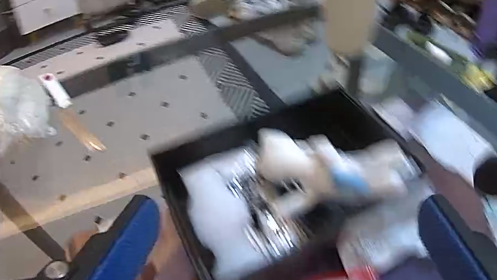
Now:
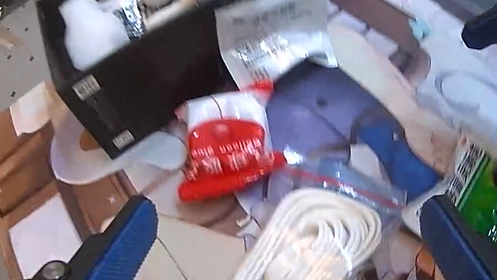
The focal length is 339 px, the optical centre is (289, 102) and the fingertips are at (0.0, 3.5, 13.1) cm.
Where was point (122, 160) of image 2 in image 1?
out of view
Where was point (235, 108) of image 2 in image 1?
out of view
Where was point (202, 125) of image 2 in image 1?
out of view
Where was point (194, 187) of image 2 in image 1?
out of view
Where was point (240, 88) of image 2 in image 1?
[348, 275]
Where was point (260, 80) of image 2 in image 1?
[366, 270]
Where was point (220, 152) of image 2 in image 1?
out of view
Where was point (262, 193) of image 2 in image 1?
out of view
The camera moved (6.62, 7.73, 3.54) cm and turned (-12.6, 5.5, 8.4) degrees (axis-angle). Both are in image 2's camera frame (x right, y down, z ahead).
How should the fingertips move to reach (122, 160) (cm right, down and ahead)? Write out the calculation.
In image 1: out of view, so can't triangulate
Depth by eye ≈ 19.7 cm
Right of the camera ≈ -10.8 cm
Down from the camera ≈ 3.7 cm
From the fingertips = (right, down, depth) − fingertips = (-10.8, 3.7, 19.7) − (0.0, 3.5, 13.1) = (-10.8, 0.2, 6.6) cm
Would closing now pinch that exact spot? no
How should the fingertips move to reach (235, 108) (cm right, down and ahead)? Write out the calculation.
In image 1: out of view, so can't triangulate
Depth by eye ≈ 19.5 cm
Right of the camera = (x − centre x) × depth / focal length = (235 − 289) × 19.5 / 339 = -3.1 cm
Down from the camera = (y − centre y) × depth / focal length = (108 − 102) × 19.5 / 339 = 0.3 cm
From the fingertips = (right, down, depth) − fingertips = (-3.1, 0.3, 19.5) − (0.0, 3.5, 13.1) = (-3.1, -3.2, 6.4) cm
Would closing now pinch that exact spot? no
